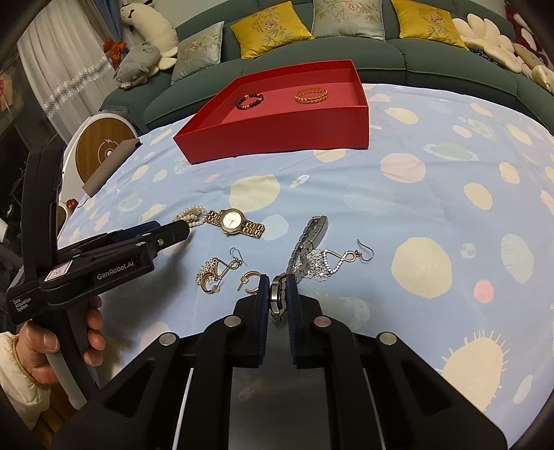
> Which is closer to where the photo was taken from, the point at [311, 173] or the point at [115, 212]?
The point at [311, 173].
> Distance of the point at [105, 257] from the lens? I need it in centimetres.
9.4 cm.
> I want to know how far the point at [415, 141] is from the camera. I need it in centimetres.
18.9 cm.
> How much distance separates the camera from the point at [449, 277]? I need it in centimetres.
10.7 cm.
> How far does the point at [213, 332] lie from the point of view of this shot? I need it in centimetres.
6.9 cm.
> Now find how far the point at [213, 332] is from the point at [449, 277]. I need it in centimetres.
14.6 cm.
